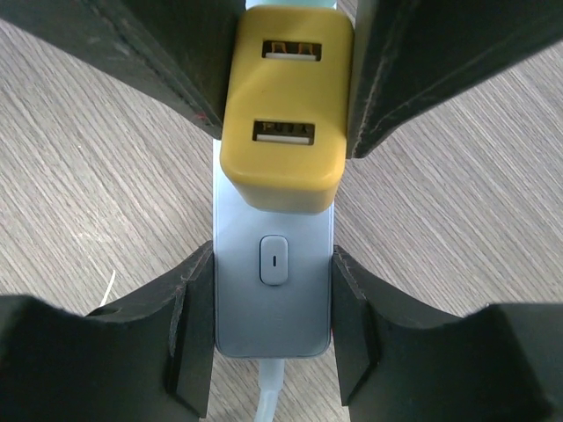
Q: depth from camera for the spot at pixel column 249, row 273
Options: 23.8 centimetres | 12.6 centimetres
A: 12.6 centimetres
Q: Looking at this photo, is the spot at pixel column 126, row 313 or the spot at pixel column 146, row 115 farther from where the picture was taken?
Options: the spot at pixel column 126, row 313 | the spot at pixel column 146, row 115
A: the spot at pixel column 146, row 115
Q: From the spot at pixel column 181, row 285, how far is the spot at pixel column 223, row 342?
Options: 4.4 centimetres | 9.6 centimetres
A: 4.4 centimetres
Q: how far away is the spot at pixel column 126, row 313 from the spot at pixel column 139, row 154
Options: 18.6 centimetres | 37.1 centimetres | 13.1 centimetres | 26.3 centimetres
A: 13.1 centimetres
Q: Estimate the distance from the camera to the spot at pixel column 181, row 285.
Options: 15.1 centimetres | 9.4 centimetres
A: 9.4 centimetres
